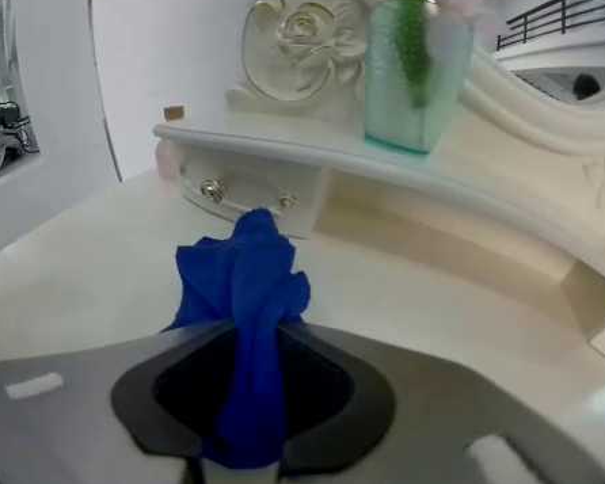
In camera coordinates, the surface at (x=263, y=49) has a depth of 18 centimetres.
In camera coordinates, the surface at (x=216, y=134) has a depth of 14 centimetres.
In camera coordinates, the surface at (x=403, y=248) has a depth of 21 centimetres.
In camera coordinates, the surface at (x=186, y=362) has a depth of 6 centimetres.
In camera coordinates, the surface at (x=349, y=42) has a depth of 15 centimetres.
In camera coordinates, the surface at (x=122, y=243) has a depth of 15 centimetres.
